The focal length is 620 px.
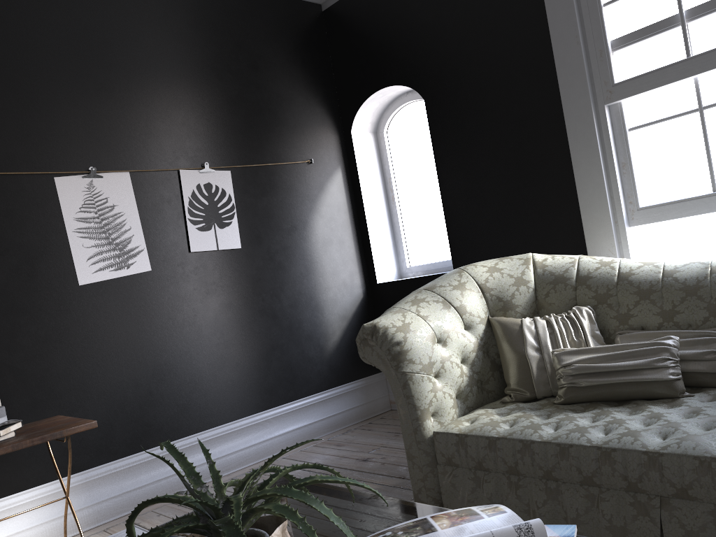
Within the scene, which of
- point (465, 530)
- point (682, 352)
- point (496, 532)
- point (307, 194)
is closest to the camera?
point (496, 532)

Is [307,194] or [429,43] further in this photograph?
[307,194]

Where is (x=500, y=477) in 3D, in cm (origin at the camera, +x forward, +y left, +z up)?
(257, -59, -81)

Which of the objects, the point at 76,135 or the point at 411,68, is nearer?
the point at 76,135

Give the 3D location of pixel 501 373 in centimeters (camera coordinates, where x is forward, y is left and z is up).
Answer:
(323, -75, -48)

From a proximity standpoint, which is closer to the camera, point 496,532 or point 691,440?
point 496,532

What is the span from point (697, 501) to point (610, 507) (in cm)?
30

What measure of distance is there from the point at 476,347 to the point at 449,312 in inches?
8.9

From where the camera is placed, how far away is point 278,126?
16.0 feet

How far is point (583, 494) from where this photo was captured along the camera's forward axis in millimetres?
2286

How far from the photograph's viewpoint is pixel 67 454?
3.56 metres

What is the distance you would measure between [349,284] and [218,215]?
4.31 ft

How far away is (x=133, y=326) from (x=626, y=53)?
3.35m

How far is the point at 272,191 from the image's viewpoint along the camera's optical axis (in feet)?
15.6

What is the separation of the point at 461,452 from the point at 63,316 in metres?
2.43

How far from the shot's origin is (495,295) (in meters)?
3.28

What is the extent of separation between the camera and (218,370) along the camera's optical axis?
4272 millimetres

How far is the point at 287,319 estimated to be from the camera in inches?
186

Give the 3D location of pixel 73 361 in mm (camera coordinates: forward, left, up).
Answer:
(3641, 1674, -471)

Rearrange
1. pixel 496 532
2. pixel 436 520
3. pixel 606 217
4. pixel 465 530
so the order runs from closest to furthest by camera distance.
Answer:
pixel 496 532
pixel 465 530
pixel 436 520
pixel 606 217

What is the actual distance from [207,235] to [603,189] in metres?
2.58

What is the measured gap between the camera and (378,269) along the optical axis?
17.4 ft

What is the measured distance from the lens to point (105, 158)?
3.91m
